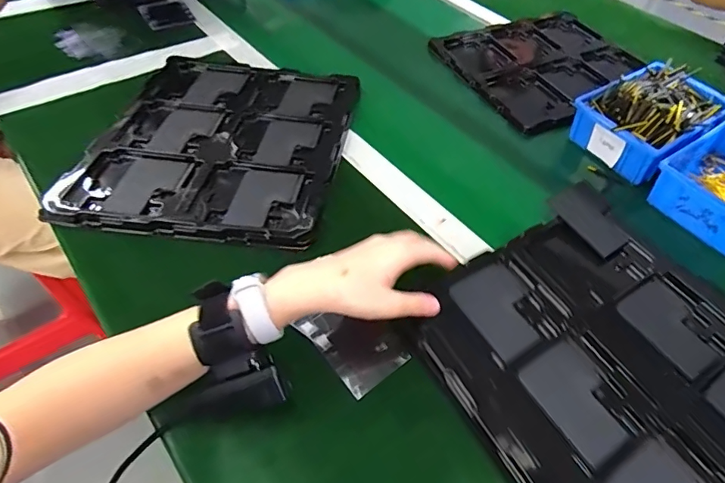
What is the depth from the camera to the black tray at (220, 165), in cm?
59.4
